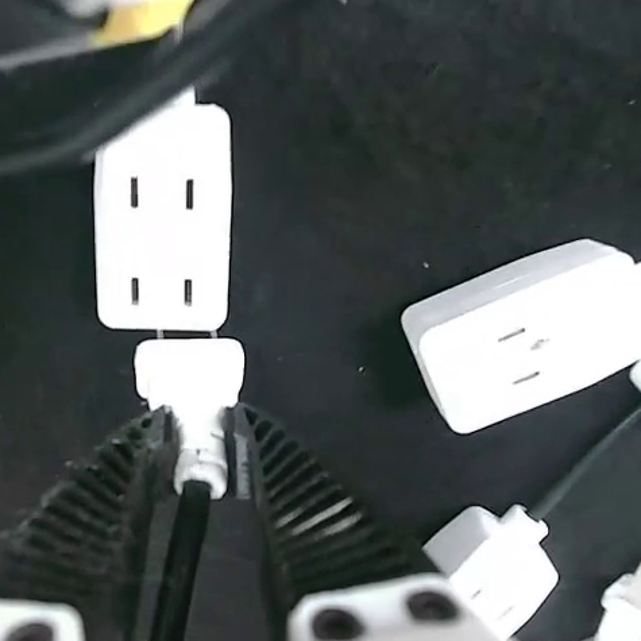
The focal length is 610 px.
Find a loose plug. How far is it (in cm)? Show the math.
Location: (494, 560)
Opposite edges: (461, 513), (543, 603)
Size in the image = √((543 − 461)² + (603 − 513)²) = 122 px
Physical size ≈ 3.7 cm
Distance from the camera = focal length × physical size / size in the image = 610 × 3.7 / 122 = 18.5 cm
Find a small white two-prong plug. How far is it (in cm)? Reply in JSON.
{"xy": [190, 379], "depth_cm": 13.2}
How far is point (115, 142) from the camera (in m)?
0.13
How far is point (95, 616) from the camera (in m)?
0.08
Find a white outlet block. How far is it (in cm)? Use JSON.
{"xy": [161, 223], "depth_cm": 13.4}
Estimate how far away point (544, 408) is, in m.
0.17
